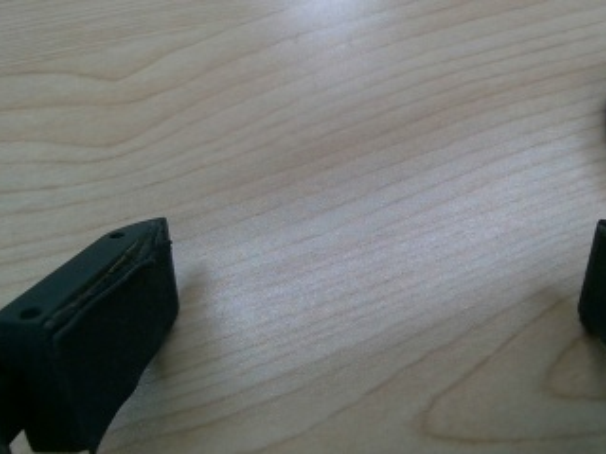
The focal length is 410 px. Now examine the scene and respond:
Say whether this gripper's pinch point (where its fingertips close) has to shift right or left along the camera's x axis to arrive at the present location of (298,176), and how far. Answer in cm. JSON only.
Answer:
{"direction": "left", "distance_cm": 2.0}

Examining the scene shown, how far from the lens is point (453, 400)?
85 millimetres

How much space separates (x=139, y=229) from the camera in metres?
0.078

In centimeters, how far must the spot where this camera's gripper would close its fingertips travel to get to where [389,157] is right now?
2.1

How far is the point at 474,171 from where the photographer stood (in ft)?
0.351

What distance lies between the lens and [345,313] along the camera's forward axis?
0.311 feet

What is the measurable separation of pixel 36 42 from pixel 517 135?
0.153 meters

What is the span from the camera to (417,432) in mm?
83

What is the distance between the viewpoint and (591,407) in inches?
3.21

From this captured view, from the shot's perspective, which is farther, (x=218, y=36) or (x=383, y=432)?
(x=218, y=36)

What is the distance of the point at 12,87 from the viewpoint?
0.432ft

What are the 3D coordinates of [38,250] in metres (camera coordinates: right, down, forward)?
(-0.066, 0.006, 0.108)

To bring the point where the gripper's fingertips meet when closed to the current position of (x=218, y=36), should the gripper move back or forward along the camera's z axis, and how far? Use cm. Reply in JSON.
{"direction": "forward", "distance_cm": 2.4}

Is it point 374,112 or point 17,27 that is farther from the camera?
point 17,27

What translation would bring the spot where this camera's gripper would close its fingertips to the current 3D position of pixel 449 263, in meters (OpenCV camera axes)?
(0.017, 0.007, -0.013)

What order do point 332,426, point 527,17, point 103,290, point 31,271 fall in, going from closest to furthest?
point 103,290 → point 332,426 → point 31,271 → point 527,17

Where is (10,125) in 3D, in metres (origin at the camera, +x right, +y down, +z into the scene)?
(-0.084, -0.029, 0.125)

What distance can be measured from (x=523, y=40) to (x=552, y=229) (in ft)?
0.217

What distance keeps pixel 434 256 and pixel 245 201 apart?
0.050 meters

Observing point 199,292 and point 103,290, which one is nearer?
point 103,290

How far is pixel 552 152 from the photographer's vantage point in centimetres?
10.8

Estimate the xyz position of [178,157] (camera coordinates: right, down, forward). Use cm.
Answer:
(-3.4, -1.9, 11.6)

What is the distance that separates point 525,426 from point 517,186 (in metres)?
0.058

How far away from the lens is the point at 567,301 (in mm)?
91

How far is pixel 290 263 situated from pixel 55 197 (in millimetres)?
66

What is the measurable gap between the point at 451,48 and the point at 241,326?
10.4cm

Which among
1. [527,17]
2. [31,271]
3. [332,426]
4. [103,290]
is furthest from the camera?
[527,17]
